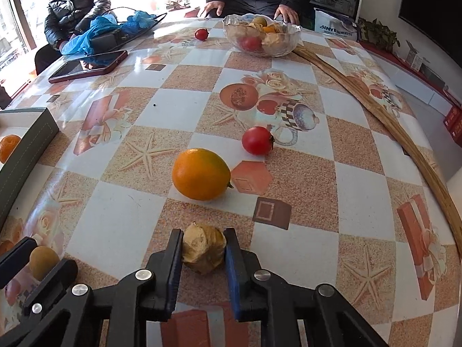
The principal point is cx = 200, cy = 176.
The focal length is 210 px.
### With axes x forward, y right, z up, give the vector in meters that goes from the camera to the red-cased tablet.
0.288, -0.199, 0.197

